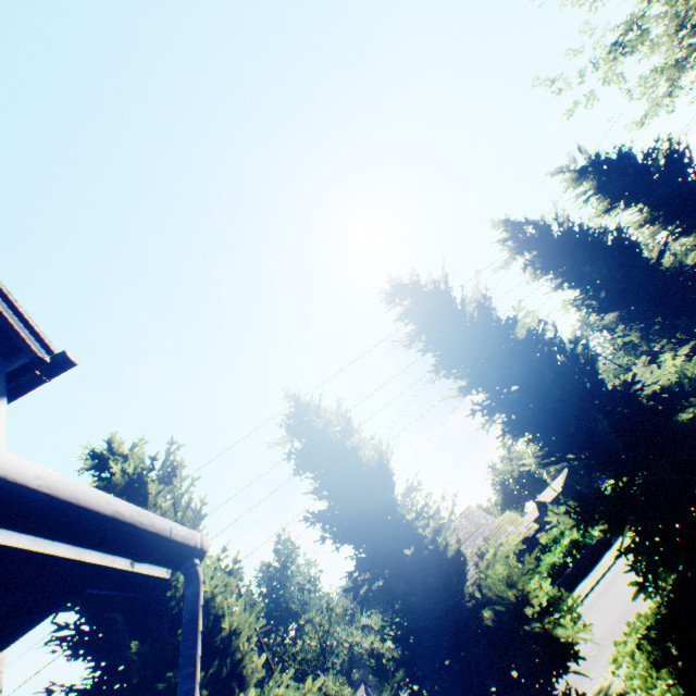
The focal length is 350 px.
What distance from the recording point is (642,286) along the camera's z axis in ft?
36.0

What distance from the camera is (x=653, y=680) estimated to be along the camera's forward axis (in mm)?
4918

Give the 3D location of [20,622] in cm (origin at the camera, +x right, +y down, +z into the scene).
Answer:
(-200, 167, 212)

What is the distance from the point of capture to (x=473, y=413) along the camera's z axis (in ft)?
32.3

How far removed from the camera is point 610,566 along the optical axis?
17.8 m

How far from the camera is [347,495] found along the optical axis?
815cm

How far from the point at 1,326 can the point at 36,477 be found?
4.28 metres

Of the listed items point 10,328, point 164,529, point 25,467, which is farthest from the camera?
point 10,328

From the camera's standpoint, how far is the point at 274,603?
232 ft

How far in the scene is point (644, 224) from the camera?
582 inches

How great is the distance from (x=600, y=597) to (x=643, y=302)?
13451 mm

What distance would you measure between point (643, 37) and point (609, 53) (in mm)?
3501

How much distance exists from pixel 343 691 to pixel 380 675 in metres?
4.73

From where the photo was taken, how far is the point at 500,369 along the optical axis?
10102 mm

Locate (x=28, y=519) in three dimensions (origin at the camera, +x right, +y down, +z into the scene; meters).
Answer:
(-1.32, 0.71, 1.44)

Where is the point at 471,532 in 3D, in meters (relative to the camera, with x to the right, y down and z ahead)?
(9.94, 14.84, 28.02)

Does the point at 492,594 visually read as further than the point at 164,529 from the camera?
Yes

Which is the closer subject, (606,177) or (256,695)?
(256,695)

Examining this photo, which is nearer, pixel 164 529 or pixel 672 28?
pixel 164 529

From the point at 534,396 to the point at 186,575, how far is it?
8.96 meters

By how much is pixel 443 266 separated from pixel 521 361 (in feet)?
13.5

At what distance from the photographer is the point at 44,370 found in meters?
4.46

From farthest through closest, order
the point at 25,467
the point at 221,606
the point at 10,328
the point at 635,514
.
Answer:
the point at 221,606 > the point at 635,514 > the point at 10,328 > the point at 25,467
